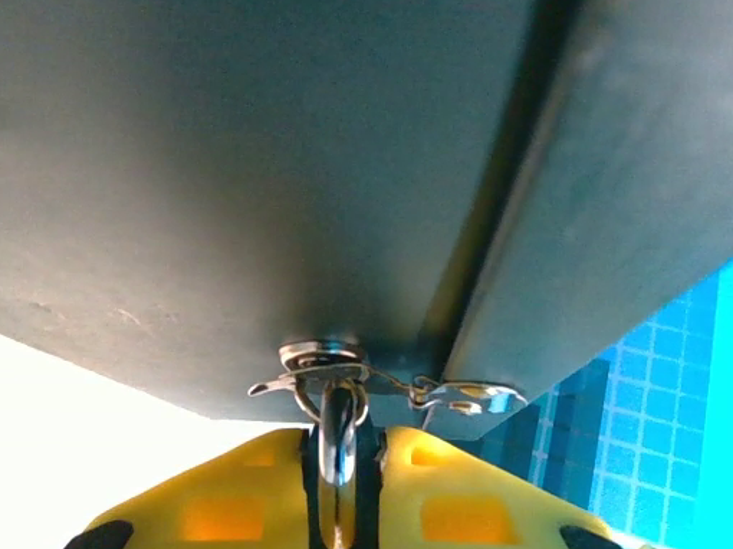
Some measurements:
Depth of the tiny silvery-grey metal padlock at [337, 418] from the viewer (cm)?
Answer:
7 centimeters
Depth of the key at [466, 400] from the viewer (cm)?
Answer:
10 centimeters
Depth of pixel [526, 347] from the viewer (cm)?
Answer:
8 centimeters
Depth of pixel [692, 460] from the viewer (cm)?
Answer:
66 centimeters
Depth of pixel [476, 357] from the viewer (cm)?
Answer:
8 centimeters
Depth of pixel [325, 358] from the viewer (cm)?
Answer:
8 centimeters
